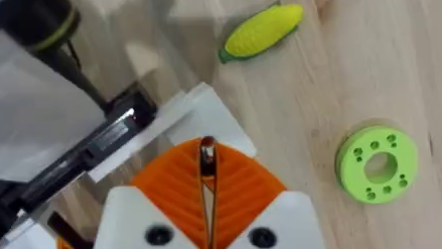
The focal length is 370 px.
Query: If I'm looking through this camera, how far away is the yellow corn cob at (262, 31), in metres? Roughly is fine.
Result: Maybe 0.35 m.
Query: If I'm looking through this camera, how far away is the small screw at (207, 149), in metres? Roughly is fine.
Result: Maybe 0.19 m.
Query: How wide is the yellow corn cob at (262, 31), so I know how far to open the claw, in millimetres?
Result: The yellow corn cob at (262, 31): about 36 mm.
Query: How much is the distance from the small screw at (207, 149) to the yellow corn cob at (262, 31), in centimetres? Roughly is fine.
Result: Looks like 20 cm.
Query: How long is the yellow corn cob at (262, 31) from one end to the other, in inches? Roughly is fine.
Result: 4 in.
